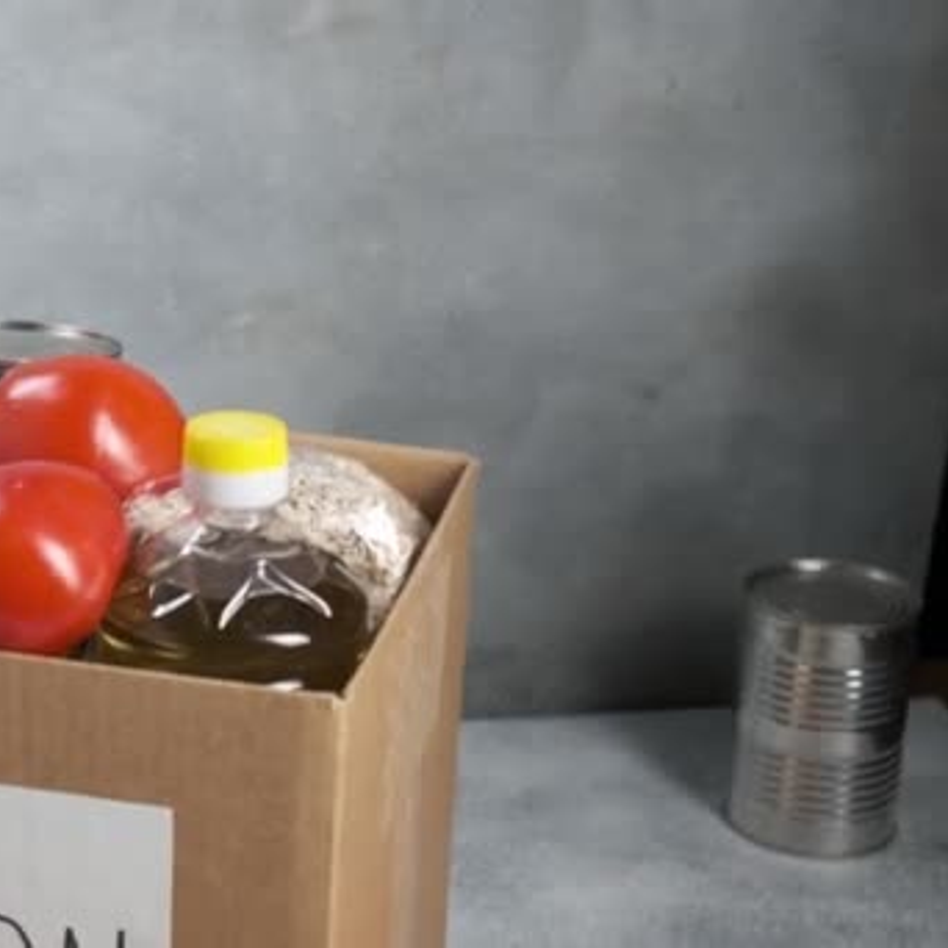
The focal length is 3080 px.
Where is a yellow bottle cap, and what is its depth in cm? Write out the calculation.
Position in the image: (234, 442)
Edge pixels: (184, 444), (284, 442)
Size in the image = √((284 - 184)² + (444 - 442)²) = 100 px
Real size ≈ 3.2 cm
Distance = focal length · real size / size in the image = 3080 · 3.2 / 100 = 98.6 cm
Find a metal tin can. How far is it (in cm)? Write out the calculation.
Position in the image: (821, 708)
Edge pixels: (810, 855), (835, 561)
Size in the image = √((835 - 810)² + (855 - 561)²) = 295 px
Real size ≈ 12.9 cm
Distance = focal length · real size / size in the image = 3080 · 12.9 / 295 = 134.7 cm
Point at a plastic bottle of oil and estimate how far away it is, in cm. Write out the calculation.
Position in the image: (237, 575)
Edge pixels: (195, 417), (264, 683)
Size in the image = √((264 - 195)² + (683 - 417)²) = 275 px
Real size ≈ 9.0 cm
Distance = focal length · real size / size in the image = 3080 · 9.0 / 275 = 100.8 cm
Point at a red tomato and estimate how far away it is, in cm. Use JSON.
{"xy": [81, 419], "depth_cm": 108.7}
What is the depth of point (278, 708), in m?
0.946
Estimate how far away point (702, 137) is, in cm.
142.3
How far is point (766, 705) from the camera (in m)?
1.354
